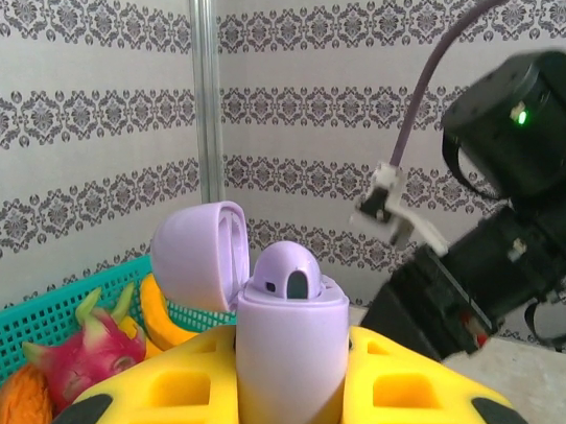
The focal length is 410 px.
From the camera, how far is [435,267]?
0.242 meters

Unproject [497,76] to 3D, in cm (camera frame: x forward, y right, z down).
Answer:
(23.3, 12.4, -7.8)

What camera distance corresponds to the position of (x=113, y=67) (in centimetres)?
63.7

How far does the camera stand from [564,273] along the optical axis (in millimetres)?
238

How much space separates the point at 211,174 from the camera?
2.831 ft

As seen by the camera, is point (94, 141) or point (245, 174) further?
point (245, 174)

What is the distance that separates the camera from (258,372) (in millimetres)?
69

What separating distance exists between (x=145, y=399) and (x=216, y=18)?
32.60 inches

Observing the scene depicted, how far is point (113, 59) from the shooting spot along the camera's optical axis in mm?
635

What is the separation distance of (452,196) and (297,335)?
674 mm

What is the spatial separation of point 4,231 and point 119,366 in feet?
0.789

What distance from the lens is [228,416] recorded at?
0.063 m

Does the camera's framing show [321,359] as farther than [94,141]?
No

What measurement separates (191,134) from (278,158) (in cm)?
18.3

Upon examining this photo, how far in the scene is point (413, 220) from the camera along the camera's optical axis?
28.6 cm

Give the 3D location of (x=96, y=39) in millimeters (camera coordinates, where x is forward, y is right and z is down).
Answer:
(604, -278, -258)

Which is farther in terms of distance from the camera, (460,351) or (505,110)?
(460,351)
